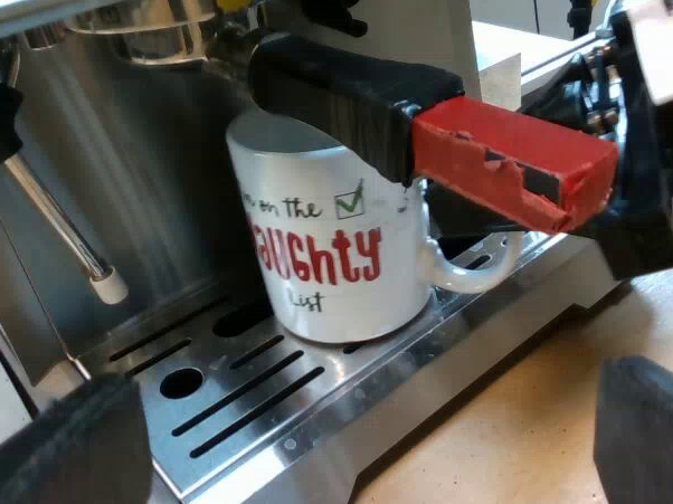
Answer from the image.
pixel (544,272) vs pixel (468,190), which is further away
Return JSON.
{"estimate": "pixel (544,272)"}
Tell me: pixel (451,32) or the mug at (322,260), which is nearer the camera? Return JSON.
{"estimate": "mug at (322,260)"}
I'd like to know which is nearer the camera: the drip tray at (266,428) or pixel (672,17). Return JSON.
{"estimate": "pixel (672,17)"}
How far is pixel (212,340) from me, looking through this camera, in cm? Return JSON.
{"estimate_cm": 32.4}
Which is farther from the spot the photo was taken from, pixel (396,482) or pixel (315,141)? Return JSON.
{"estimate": "pixel (396,482)"}
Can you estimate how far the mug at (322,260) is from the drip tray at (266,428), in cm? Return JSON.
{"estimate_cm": 7.2}
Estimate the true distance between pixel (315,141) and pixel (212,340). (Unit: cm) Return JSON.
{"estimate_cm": 11.5}
